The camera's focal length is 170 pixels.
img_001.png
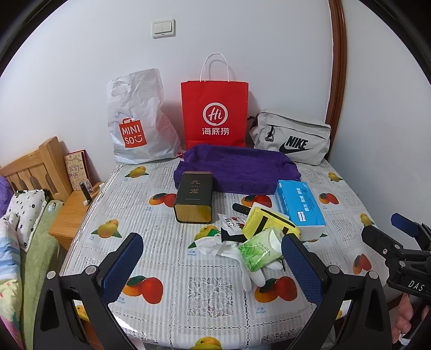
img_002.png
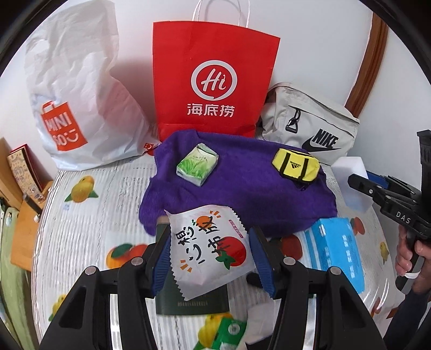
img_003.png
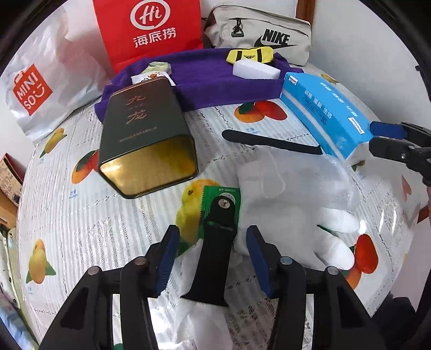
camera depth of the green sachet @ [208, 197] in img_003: 0.153 metres
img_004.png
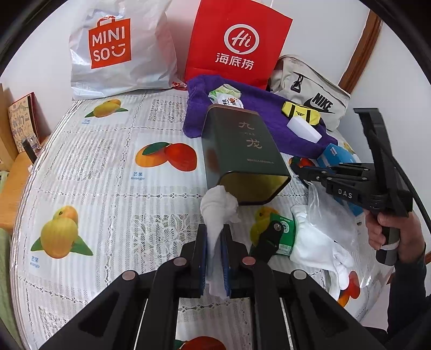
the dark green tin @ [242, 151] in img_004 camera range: 0.157 metres
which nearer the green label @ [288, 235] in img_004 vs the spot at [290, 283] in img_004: The spot at [290, 283] in img_004
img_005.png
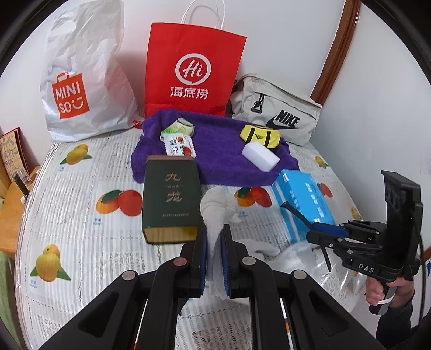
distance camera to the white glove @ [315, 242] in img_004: 0.168 metres
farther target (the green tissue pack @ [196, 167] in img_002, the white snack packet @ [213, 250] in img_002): The green tissue pack
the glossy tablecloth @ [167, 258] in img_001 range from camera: 0.295 metres
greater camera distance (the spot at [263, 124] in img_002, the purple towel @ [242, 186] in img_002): The spot at [263, 124] in img_002
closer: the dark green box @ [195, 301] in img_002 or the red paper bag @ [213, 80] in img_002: The dark green box
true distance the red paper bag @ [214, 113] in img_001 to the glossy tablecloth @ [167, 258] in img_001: 0.466 metres
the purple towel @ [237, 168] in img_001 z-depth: 0.545 metres
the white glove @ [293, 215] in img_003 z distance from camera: 0.124 metres
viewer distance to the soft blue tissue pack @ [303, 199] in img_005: 0.266 metres
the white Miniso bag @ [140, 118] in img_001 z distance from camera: 0.438 metres
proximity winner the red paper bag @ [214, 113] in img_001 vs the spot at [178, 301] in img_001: The spot at [178, 301] in img_001
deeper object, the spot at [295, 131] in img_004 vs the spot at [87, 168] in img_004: The spot at [295, 131] in img_004
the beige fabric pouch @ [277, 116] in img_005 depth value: 0.447 metres
